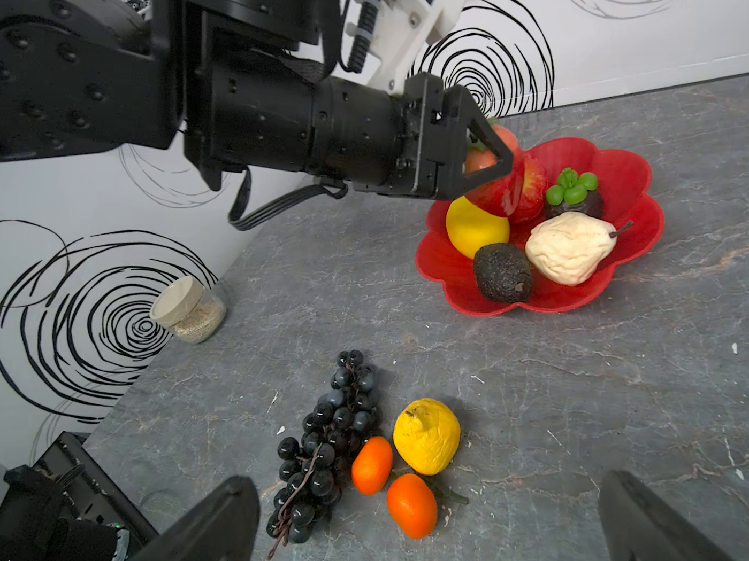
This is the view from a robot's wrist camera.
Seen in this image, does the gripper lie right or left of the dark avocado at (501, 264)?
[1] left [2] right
1

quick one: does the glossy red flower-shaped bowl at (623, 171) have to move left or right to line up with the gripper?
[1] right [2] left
2

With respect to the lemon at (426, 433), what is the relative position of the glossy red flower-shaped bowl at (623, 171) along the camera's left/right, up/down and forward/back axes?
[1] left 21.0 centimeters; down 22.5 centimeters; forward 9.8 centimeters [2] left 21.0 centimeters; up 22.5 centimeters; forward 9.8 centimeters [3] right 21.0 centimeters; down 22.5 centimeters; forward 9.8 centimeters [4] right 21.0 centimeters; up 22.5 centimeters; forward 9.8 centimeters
4

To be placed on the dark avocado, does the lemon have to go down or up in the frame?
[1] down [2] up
2

